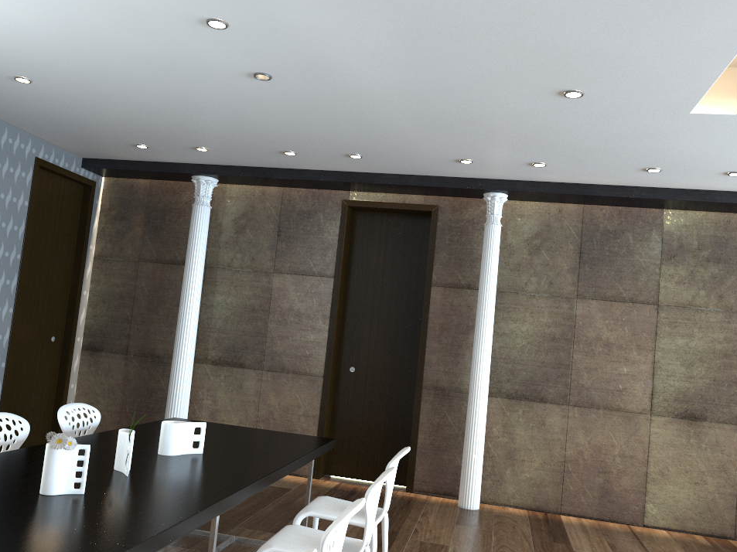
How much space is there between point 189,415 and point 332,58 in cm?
445

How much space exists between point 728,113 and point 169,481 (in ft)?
12.4

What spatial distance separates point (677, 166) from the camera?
5.36m

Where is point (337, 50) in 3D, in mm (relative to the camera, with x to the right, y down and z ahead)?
(-172, -1249, 3809)

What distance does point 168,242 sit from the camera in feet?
24.0

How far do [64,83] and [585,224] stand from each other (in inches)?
182

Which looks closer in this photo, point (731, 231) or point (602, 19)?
point (602, 19)

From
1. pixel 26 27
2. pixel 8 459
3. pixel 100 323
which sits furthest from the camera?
pixel 100 323

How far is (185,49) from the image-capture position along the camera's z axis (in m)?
3.99

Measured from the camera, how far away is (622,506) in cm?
620

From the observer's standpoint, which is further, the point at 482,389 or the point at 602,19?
the point at 482,389

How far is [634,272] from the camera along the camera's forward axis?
640cm

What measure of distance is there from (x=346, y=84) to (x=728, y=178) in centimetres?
331

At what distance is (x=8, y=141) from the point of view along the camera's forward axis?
19.9ft

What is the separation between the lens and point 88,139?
6.34m

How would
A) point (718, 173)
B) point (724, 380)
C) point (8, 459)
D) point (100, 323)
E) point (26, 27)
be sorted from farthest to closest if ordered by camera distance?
point (100, 323)
point (724, 380)
point (718, 173)
point (26, 27)
point (8, 459)

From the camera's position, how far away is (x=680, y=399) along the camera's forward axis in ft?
20.4

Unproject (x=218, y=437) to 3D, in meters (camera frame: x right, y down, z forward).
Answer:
(-0.93, 1.00, 4.23)

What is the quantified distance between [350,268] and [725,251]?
3543 millimetres

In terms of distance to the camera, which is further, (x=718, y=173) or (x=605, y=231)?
(x=605, y=231)

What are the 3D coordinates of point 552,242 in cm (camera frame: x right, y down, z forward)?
(176, -32, 657)

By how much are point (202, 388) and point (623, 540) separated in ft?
13.8

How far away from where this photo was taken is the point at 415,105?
4562mm
